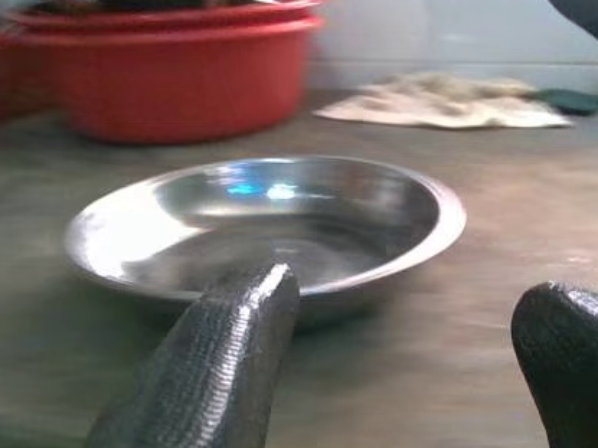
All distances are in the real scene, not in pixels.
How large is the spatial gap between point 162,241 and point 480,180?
21.4cm

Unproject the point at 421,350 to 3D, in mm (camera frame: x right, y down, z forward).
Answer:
(46, 48, 216)

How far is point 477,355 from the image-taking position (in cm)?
20.9

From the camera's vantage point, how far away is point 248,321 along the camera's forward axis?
0.077m

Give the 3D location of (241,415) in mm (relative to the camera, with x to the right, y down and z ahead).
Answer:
(-6, 21, 66)

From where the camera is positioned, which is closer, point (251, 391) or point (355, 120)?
point (251, 391)

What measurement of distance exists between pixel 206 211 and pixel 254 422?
0.239 meters

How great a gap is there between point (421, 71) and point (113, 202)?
0.488m

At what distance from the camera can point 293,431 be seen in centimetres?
18.5

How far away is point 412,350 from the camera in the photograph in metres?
0.217

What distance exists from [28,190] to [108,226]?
20.9 cm

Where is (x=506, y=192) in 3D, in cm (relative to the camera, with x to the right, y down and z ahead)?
(13.2, -2.0, 35.9)

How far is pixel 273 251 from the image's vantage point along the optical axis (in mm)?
292

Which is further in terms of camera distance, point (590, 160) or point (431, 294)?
point (590, 160)

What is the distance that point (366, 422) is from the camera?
18.4 cm

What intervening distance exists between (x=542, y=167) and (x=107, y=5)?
34.7 cm

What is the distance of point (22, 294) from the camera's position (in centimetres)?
28.9

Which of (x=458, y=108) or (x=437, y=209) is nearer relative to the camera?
(x=437, y=209)

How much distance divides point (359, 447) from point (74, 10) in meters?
0.402

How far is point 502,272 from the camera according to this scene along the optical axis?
263mm

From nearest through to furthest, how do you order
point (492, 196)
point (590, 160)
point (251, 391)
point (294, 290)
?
point (251, 391), point (294, 290), point (492, 196), point (590, 160)

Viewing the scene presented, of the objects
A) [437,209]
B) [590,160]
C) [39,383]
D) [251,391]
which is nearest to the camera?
[251,391]

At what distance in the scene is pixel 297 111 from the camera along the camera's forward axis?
2.037 feet
